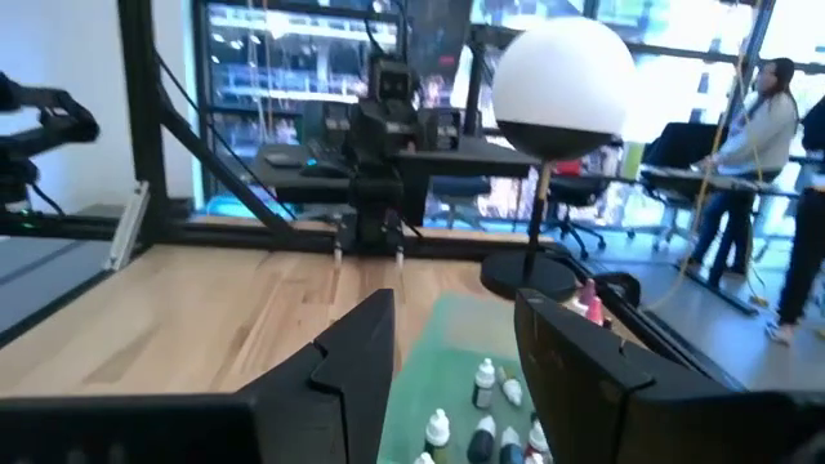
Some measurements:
| TCP correction for the small bottle near (485, 374) | 2.1in right and 8.3in down |
| estimated depth of the dark food coloring bottle near (440, 423) | 12.9in |
| gripper line to the dark food coloring bottle near (440, 423), vertical (wrist cam) | 7.9in down |
